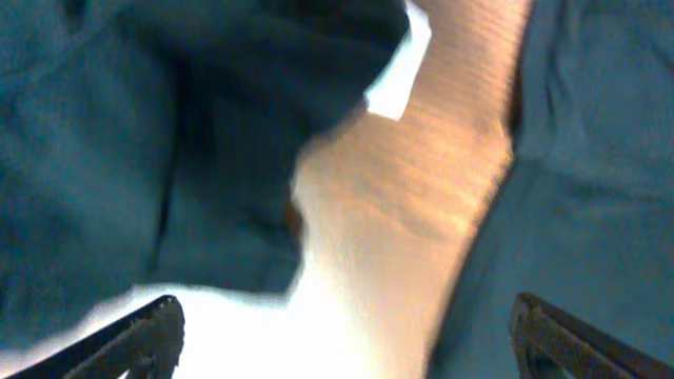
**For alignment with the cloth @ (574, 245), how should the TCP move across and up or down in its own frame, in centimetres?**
It's 16.2 centimetres right and 6.5 centimetres down.

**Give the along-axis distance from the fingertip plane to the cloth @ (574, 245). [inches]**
About 4.8 inches, forward only.

